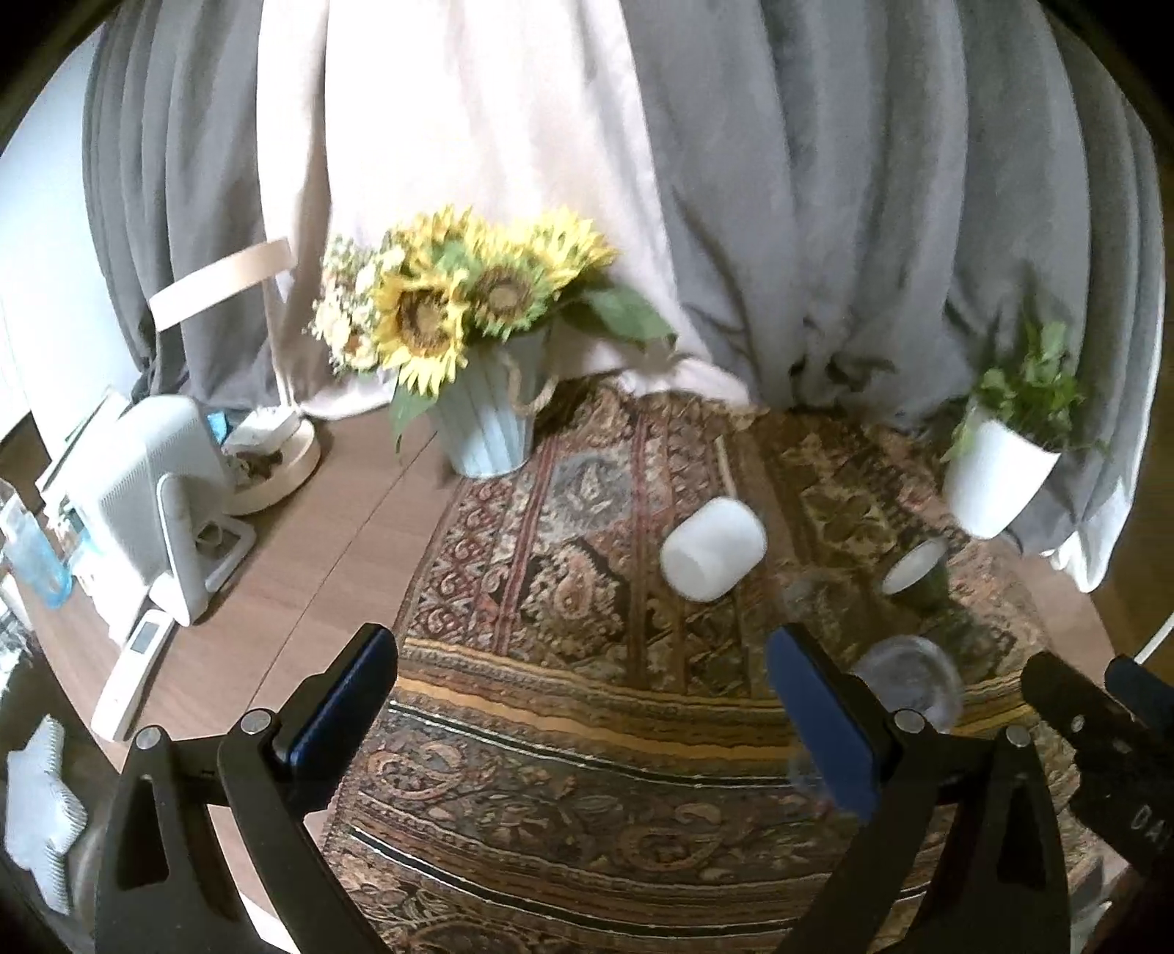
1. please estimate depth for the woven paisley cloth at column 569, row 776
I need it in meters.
0.247 meters.
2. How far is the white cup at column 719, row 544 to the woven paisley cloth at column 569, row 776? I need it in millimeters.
198 millimeters.
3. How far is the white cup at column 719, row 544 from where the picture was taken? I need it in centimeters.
33.0 centimeters.
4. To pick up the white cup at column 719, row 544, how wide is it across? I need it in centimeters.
8.8 centimeters.
